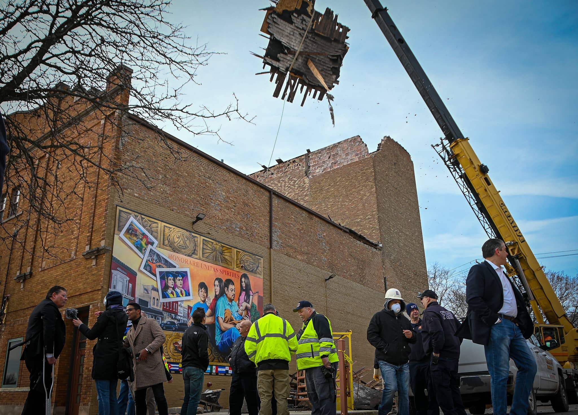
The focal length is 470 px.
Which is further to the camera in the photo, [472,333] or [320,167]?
[320,167]

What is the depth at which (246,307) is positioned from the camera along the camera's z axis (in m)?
14.9

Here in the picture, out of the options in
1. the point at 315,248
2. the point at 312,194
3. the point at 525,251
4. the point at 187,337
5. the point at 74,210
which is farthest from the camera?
the point at 312,194

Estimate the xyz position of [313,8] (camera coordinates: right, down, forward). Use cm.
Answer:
(48, -387, 920)

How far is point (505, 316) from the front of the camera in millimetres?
4547

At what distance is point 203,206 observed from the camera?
48.4 ft

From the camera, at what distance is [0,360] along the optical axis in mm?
13555

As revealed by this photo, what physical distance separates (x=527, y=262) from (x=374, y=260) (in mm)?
8995

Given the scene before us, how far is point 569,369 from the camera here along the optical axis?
12.1m

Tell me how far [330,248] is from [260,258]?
5170mm

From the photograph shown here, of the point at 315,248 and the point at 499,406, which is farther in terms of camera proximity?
the point at 315,248

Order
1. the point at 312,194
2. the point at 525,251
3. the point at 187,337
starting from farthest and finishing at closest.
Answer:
the point at 312,194, the point at 525,251, the point at 187,337

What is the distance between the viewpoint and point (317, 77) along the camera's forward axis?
9250mm

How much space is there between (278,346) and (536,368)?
305 cm

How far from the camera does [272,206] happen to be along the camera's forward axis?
701 inches

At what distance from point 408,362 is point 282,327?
1.94 meters

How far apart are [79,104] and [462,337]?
12286 mm

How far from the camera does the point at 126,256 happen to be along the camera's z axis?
39.1 ft

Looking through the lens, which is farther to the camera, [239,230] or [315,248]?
[315,248]

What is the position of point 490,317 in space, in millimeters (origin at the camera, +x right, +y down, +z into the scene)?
(1897, 1038, 4441)

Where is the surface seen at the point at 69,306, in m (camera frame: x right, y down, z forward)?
(-5.59, 2.52, 12.03)

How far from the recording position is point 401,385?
6664 mm

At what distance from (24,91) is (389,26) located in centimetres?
1154
